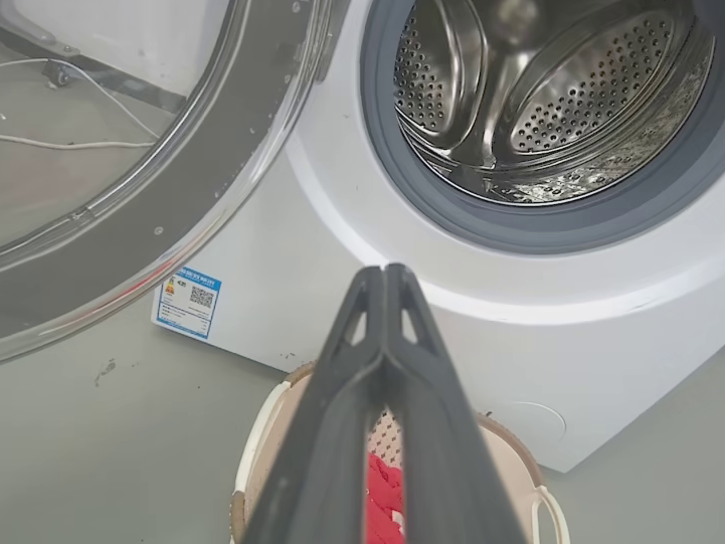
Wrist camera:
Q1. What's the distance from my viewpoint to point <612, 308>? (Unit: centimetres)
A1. 50.8 centimetres

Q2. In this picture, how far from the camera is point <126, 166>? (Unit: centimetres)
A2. 29.3 centimetres

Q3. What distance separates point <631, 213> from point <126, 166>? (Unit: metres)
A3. 0.429 metres

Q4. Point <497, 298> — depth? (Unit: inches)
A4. 21.2 inches

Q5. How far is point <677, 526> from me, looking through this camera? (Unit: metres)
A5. 0.724 metres

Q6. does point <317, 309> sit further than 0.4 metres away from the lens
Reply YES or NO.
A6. YES

